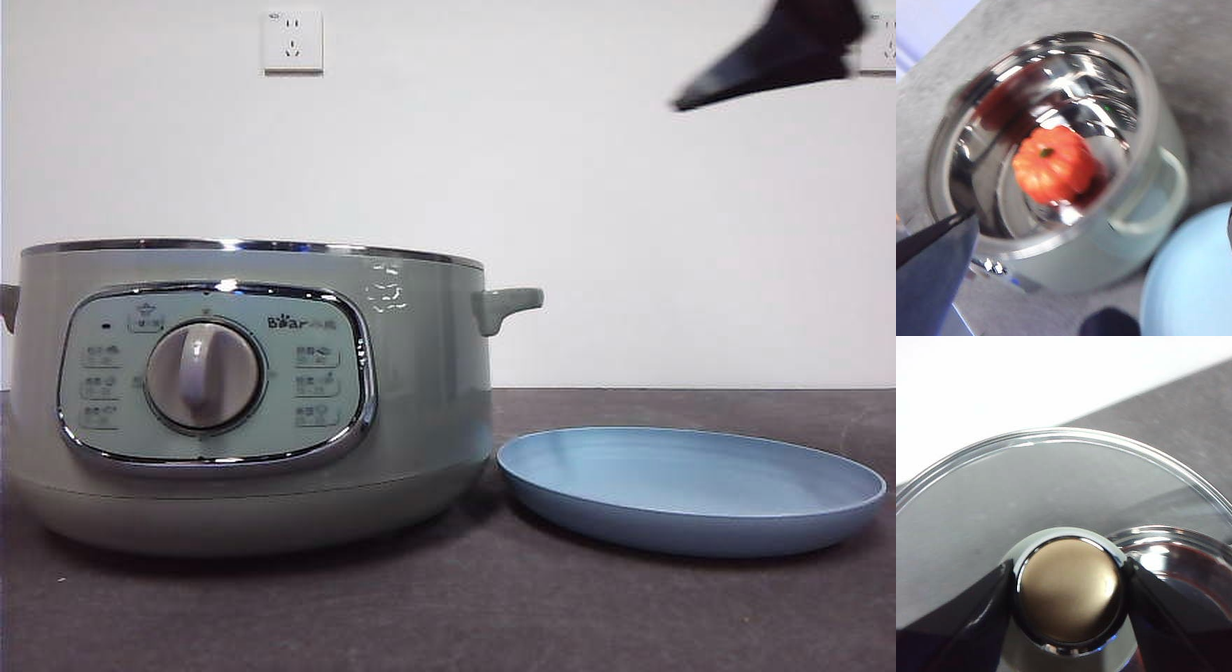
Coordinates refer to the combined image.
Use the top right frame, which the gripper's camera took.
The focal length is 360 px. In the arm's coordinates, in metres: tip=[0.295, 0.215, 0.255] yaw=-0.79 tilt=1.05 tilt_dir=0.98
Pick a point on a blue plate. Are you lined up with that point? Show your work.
Blue plate: pixel (1202, 291)
Going straight down, the gripper lands at: (1189, 334)
Error right in the picture: about 0.015 m
Error up in the picture: about 0.033 m
Picture right, in the arm's axes = (cos(yaw), sin(yaw)) = (cos(-0.79), sin(-0.79)) = (0.704, -0.710)
Picture up, in the arm's axes = (-sin(yaw), cos(yaw)) = (0.710, 0.704)
Move = error right * picture right + error up * picture up = 0.015 * (0.704, -0.710) + 0.033 * (0.710, 0.704) = (0.034, 0.013) m
Goal = tip + move = (0.295, 0.215) + (0.034, 0.013) = (0.329, 0.228) m
Distance to move = sqrt(0.034^2 + 0.013^2) = 0.036 m
Lined up (within 0.02 m)? 0.036 >= 0.02, so no
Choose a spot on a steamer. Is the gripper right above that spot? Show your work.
Steamer: pixel (1159, 188)
Going straight down, the gripper lands at: (1189, 334)
Error right in the picture: about 0.002 m
Error up in the picture: about 0.086 m
Picture right, in the arm's axes = (cos(yaw), sin(yaw)) = (cos(-0.79), sin(-0.79)) = (0.704, -0.710)
Picture up, in the arm's axes = (-sin(yaw), cos(yaw)) = (0.710, 0.704)
Move = error right * picture right + error up * picture up = 0.002 * (0.704, -0.710) + 0.086 * (0.710, 0.704) = (0.062, 0.059) m
Goal = tip + move = (0.295, 0.215) + (0.062, 0.059) = (0.357, 0.274) m
Distance to move = sqrt(0.062^2 + 0.059^2) = 0.086 m
Lined up (within 0.02 m)? 0.086 >= 0.02, so no
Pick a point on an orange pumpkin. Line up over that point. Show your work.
Orange pumpkin: pixel (1051, 166)
Going straight down, the gripper lands at: (1189, 334)
Error right in the picture: about -0.097 m
Error up in the picture: about 0.129 m
Picture right, in the arm's axes = (cos(yaw), sin(yaw)) = (cos(-0.79), sin(-0.79)) = (0.704, -0.710)
Picture up, in the arm's axes = (-sin(yaw), cos(yaw)) = (0.710, 0.704)
Move = error right * picture right + error up * picture up = -0.097 * (0.704, -0.710) + 0.129 * (0.710, 0.704) = (0.023, 0.160) m
Goal = tip + move = (0.295, 0.215) + (0.023, 0.160) = (0.318, 0.375) m
Distance to move = sqrt(0.023^2 + 0.160^2) = 0.162 m
Lined up before moving (within 0.02 m)? 0.162 >= 0.02, so no
